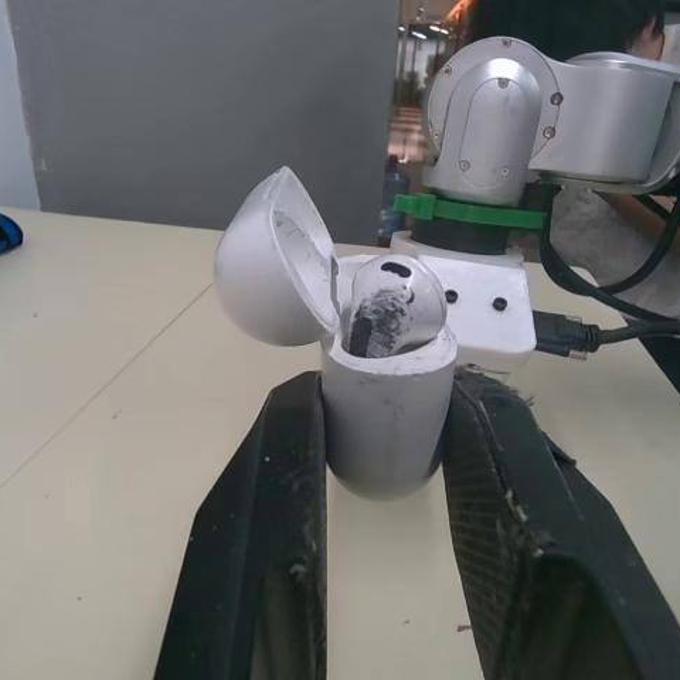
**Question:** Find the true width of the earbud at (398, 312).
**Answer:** Approximately 1.4 cm

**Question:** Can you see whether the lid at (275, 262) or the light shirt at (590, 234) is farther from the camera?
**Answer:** The light shirt

